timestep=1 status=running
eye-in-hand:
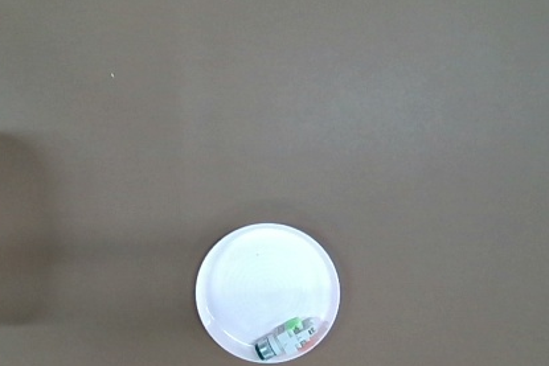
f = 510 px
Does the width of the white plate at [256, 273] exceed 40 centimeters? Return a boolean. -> False
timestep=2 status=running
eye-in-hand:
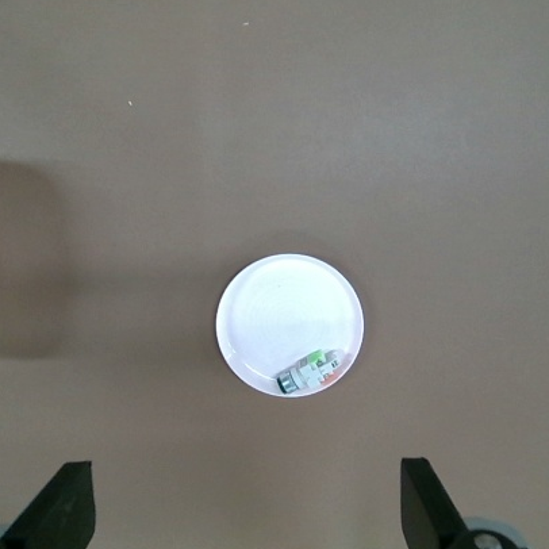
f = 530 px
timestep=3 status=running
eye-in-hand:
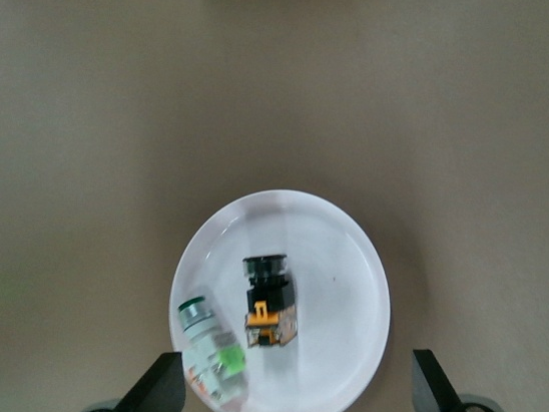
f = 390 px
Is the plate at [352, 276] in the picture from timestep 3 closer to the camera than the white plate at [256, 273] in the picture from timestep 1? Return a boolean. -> True
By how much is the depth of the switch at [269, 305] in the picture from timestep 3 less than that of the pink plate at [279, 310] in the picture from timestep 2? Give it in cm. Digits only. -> 38.1
